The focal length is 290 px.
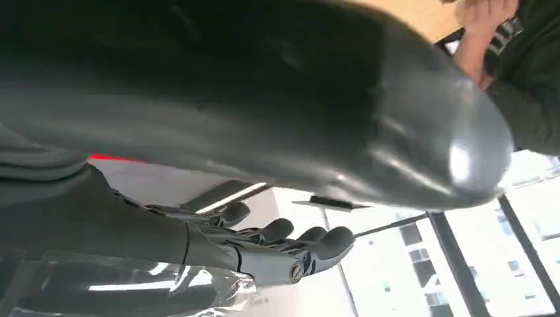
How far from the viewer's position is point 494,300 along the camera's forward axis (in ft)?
9.53

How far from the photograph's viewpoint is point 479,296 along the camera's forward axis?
2.89 m

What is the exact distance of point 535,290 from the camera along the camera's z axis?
274.4cm

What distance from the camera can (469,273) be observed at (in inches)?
116.43

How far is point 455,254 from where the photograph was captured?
3.02 m

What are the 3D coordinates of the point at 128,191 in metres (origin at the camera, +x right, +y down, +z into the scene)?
(-1.645, 0.332, 3.073)

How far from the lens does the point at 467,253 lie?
121.22 inches

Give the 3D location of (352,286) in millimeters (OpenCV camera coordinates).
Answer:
(963, 1673, 3778)

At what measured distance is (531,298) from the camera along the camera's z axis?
2.75 meters

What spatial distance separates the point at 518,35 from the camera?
815 millimetres

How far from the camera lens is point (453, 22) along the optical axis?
2.257 feet

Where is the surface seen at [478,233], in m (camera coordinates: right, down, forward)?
(2.141, 0.790, 3.060)
